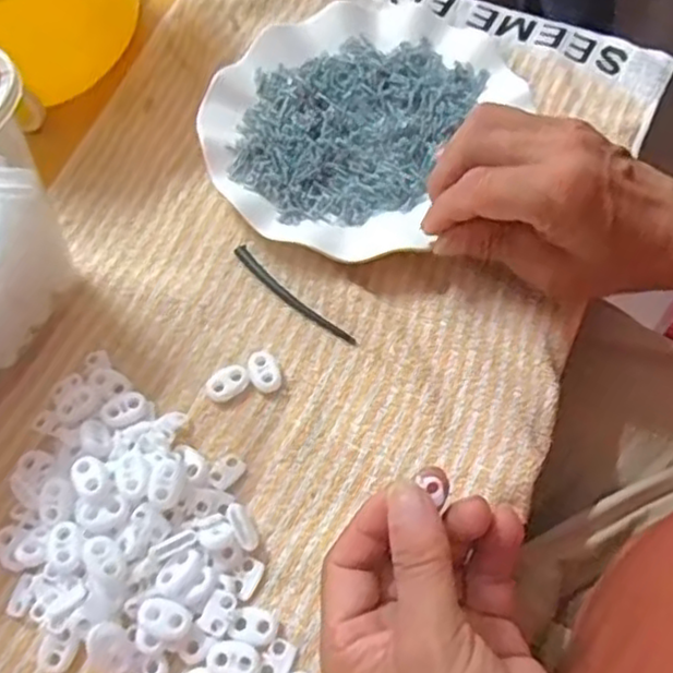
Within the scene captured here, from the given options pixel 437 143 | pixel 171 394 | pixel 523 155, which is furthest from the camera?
pixel 437 143

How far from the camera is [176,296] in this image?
40.5 cm

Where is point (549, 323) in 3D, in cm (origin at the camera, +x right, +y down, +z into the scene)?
(11.0, -0.7, 37.9)

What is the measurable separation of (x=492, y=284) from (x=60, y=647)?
0.879 feet

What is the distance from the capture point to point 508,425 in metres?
0.360

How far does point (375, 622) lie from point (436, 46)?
340mm

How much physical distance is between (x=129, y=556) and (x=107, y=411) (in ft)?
0.240

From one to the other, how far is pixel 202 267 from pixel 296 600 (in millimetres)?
186

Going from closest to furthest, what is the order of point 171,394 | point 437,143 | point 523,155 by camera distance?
point 523,155 → point 171,394 → point 437,143

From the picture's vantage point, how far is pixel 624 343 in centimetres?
43.5

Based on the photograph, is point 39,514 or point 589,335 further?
point 589,335

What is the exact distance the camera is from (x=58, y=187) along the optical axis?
44.7 cm

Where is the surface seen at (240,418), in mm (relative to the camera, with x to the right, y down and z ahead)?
(-48, 41, 372)

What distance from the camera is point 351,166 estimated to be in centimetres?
42.5

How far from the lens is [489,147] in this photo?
0.350 meters

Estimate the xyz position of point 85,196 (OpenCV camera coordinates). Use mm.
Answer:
(-148, -83, 440)

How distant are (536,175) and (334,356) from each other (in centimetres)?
13.4

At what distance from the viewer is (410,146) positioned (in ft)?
1.401

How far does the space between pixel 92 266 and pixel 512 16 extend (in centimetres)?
31.5

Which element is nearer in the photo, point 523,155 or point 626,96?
point 523,155

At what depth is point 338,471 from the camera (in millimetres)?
355

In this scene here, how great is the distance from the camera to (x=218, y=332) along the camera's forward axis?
15.54 inches
